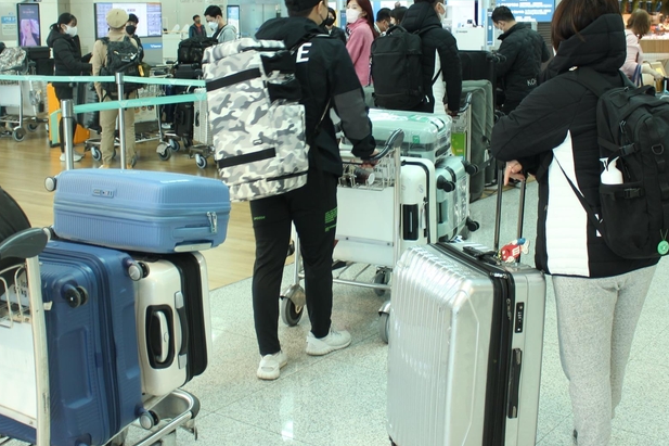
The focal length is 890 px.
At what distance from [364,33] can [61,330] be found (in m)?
5.02

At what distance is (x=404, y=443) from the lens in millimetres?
2733

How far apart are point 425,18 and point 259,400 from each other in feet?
10.4

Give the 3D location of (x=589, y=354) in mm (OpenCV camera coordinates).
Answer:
(739, 379, 2613)

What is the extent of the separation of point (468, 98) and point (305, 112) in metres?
3.38

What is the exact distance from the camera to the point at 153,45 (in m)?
15.8

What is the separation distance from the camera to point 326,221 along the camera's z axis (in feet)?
11.6

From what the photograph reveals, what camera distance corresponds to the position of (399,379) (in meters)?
2.76

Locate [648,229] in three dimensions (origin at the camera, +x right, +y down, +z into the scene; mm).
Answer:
(845, 16, 2401)

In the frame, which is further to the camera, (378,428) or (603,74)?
(378,428)

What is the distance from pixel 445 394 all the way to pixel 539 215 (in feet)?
1.97

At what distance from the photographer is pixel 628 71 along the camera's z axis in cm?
772

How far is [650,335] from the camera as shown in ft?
13.2

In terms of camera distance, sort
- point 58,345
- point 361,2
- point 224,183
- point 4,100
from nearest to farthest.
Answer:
1. point 58,345
2. point 224,183
3. point 361,2
4. point 4,100

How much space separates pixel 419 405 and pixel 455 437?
0.16 m

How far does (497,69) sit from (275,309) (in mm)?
4442

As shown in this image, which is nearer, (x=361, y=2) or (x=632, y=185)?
(x=632, y=185)

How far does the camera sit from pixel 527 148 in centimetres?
253

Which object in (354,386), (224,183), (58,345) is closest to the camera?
(58,345)

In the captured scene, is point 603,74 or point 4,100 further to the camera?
point 4,100

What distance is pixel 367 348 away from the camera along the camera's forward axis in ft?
12.8

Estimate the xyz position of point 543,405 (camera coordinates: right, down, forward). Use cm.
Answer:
(76, 66, 329)

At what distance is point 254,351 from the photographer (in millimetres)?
3883
